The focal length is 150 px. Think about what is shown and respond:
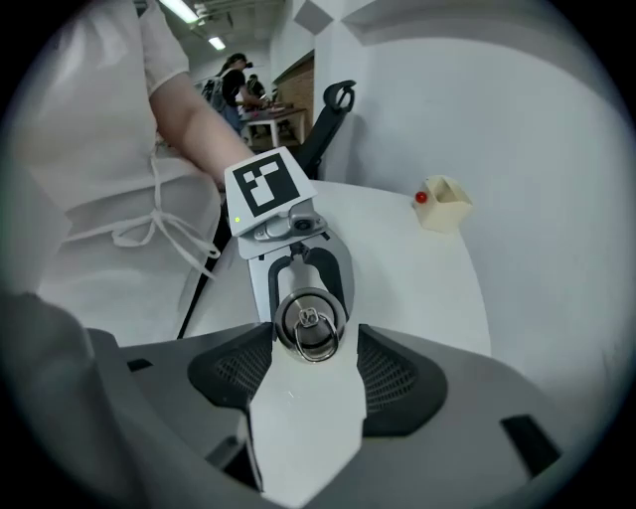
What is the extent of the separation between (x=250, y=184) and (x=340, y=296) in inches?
5.82

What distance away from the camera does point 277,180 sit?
0.127 m

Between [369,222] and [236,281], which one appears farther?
[369,222]

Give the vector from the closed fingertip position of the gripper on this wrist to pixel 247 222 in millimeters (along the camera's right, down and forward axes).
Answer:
(-54, -80, 17)

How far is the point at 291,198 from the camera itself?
13.2cm

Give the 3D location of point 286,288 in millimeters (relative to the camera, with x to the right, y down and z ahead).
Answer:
(-62, 72, 287)

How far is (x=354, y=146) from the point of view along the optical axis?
3.358ft

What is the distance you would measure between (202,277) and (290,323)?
0.297 metres

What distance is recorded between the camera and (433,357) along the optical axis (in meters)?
0.040

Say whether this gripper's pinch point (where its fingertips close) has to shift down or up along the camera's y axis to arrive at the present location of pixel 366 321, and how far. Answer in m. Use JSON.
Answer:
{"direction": "down", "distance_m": 0.071}

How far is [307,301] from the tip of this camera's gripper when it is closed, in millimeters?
16

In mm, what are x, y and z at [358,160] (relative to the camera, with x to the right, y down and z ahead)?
(311, -710, 1034)

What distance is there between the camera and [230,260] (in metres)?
0.316

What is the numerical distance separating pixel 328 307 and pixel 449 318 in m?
0.305

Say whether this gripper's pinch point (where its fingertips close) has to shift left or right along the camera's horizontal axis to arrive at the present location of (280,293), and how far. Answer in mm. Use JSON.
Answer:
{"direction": "left", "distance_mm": 66}

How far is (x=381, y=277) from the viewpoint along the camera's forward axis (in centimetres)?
29.4

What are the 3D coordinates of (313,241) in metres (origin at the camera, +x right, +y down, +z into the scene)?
(-0.005, -0.013, 0.166)

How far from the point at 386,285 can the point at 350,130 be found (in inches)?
48.71

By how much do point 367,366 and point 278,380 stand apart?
0.674ft

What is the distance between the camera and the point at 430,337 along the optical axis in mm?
220

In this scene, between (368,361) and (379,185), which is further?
(379,185)

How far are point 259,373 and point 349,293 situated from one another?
11.6 centimetres

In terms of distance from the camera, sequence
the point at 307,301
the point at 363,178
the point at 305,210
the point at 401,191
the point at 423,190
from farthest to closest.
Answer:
the point at 363,178, the point at 401,191, the point at 423,190, the point at 305,210, the point at 307,301

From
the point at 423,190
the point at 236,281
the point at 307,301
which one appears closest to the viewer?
the point at 307,301

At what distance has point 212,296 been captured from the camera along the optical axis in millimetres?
269

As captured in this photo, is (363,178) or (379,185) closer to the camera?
(379,185)

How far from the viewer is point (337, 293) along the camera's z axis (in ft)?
0.566
